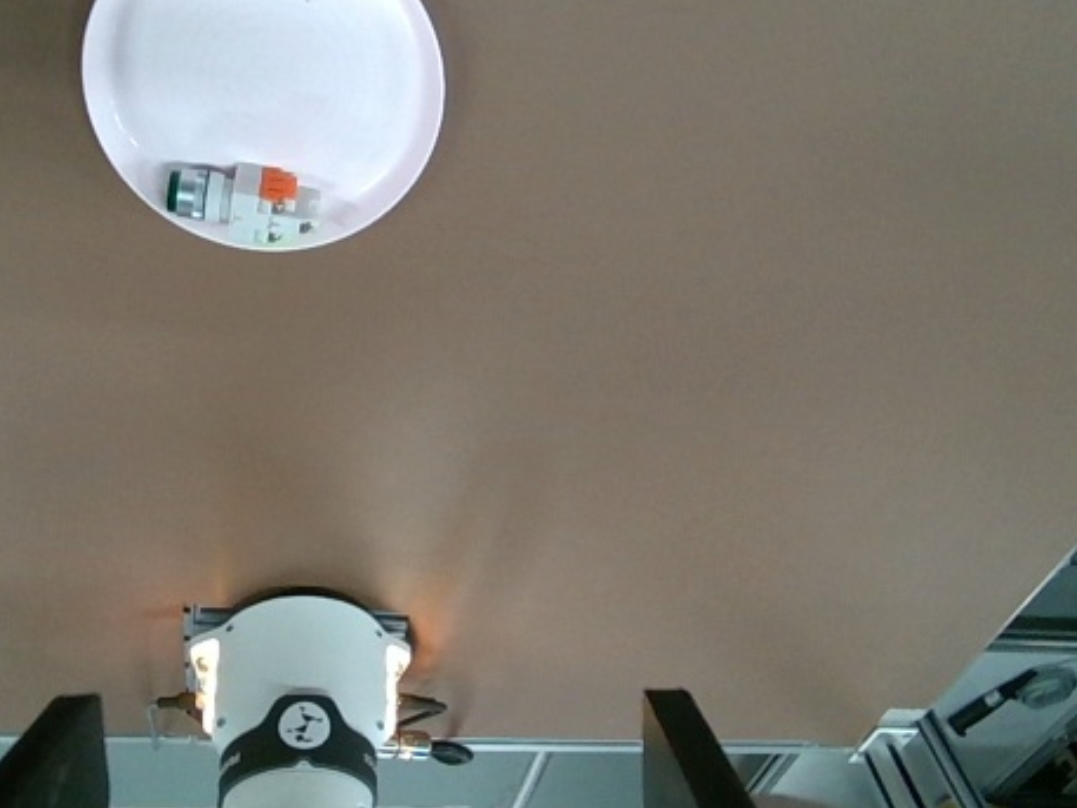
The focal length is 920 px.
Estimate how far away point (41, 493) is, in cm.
65.7
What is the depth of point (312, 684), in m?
0.69
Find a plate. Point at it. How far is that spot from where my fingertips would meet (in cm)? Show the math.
Where the fingertips would meet: pixel (373, 705), depth ≈ 16.4 cm
Plate: pixel (258, 38), depth ≈ 46.7 cm
Forward = object depth − fingertip depth = 46.7 − 16.4 = 30.3 cm
Right of the fingertips ≈ -7.9 cm
Down from the fingertips ≈ -23.2 cm
Total distance = √(forward² + right² + down²) = √(30.3² + (-7.9)² + (-23.2)²) = 39.0 cm
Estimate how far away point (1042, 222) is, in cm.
58.5
